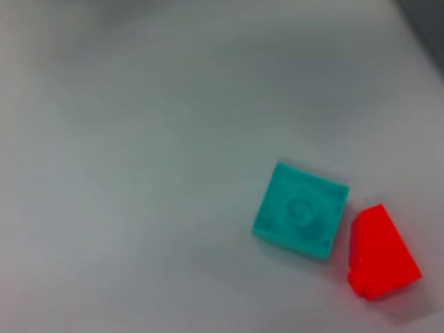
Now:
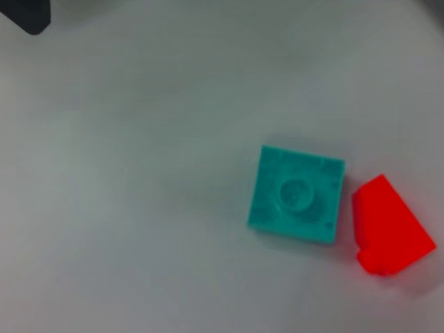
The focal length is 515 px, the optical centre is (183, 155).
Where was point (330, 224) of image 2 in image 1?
[328, 242]
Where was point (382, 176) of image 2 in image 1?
[380, 205]
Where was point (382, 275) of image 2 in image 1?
[369, 299]
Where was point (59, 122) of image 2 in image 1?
[100, 115]
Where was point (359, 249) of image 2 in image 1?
[350, 270]
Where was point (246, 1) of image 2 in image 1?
[282, 40]
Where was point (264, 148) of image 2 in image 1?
[278, 164]
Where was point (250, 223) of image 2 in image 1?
[255, 229]
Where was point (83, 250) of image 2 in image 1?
[99, 228]
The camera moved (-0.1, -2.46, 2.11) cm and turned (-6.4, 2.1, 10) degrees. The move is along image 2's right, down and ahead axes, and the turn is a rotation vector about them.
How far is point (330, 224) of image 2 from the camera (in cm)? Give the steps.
In image 1: (328, 242)
Lens distortion: small
Corrected for the turn = (328, 242) rotated by (6.4, -2.1, -10) degrees = (314, 159)
Disparity in y = 159 - 224 = -65 px
Pixels from centre = 159 - 155 = 4 px
Depth = (focal length * move down - pixels from centre * move ahead) / disparity = (515 * (-2.46) - 4 * 2.11) / (-65) = (-1266.9 - 8.44) / (-65) = -1275.34 / (-65) = 19.6 cm
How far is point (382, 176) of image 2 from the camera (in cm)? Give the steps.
In image 1: (380, 205)
Lens distortion: small
Corrected for the turn = (380, 205) rotated by (6.4, -2.1, -10) degrees = (359, 115)
Disparity in y = 115 - 176 = -61 px
Pixels from centre = 115 - 155 = -40 px
Depth = (focal length * move down - pixels from centre * move ahead) / disparity = (515 * (-2.46) - (-40) * 2.11) / (-61) = (-1266.9 - (-84.4)) / (-61) = -1182.5 / (-61) = 19.4 cm
